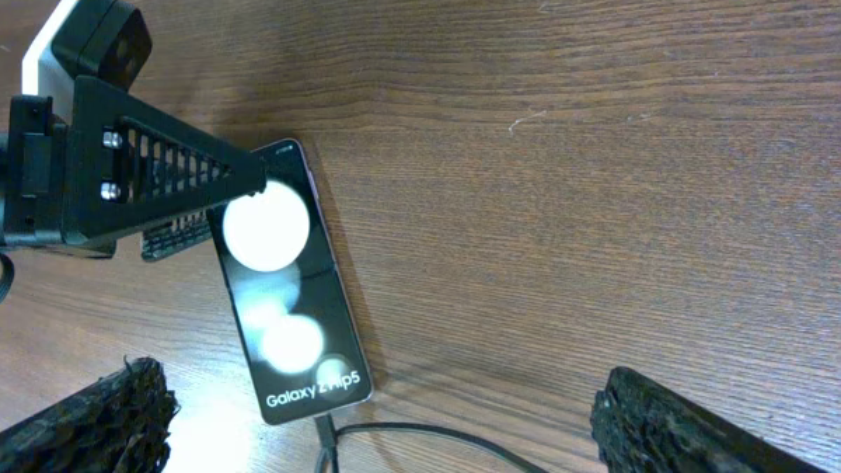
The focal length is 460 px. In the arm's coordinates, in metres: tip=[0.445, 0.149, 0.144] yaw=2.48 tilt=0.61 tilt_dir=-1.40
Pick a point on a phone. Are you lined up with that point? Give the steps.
Phone: at (269, 229)
Spot straight below the gripper: (525, 280)
Gap right in the image ≈ -0.154 m
Gap up in the image ≈ 0.021 m
Image right, in the arm's axes = (cos(yaw), sin(yaw)) = (cos(2.48), sin(2.48)) = (-0.789, 0.614)
Image up, in the arm's axes = (-sin(yaw), cos(yaw)) = (-0.614, -0.789)
Move = gap right × image right + gap up × image up = -0.154 × (-0.789, 0.614) + 0.021 × (-0.614, -0.789) = (0.109, -0.111) m
New position = tip + move = (0.445, 0.149) + (0.109, -0.111) = (0.554, 0.038) m
Length of the move = √(0.109² + (-0.111)²) = 0.156 m
Lined up (within 0.02 m)? 0.156 ≥ 0.02, so no
